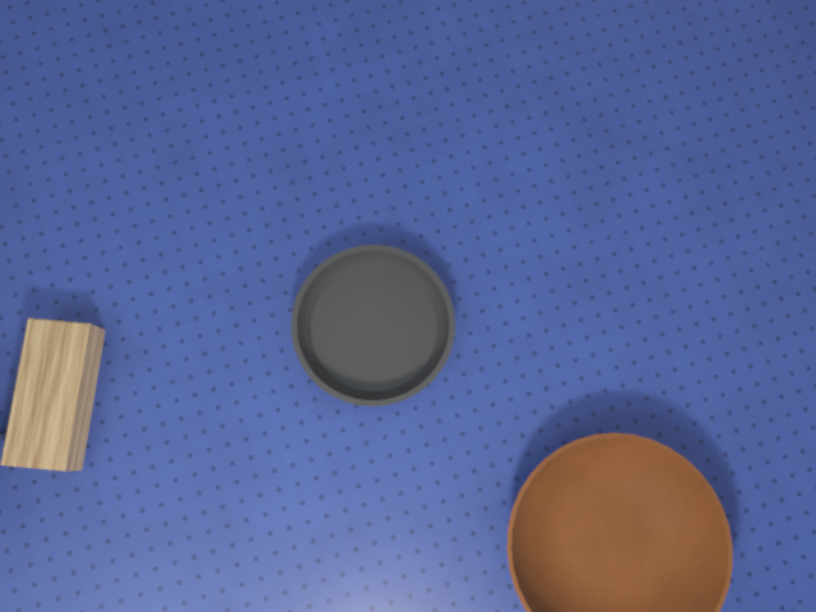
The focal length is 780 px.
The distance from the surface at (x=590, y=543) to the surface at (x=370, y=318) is 227 millimetres.
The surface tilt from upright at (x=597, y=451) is 36°.
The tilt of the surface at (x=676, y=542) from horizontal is 35°.
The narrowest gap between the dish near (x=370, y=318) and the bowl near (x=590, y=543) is 93 millimetres.
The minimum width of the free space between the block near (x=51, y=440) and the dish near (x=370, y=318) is 140 millimetres.
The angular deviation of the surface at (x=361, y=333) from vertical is 90°.
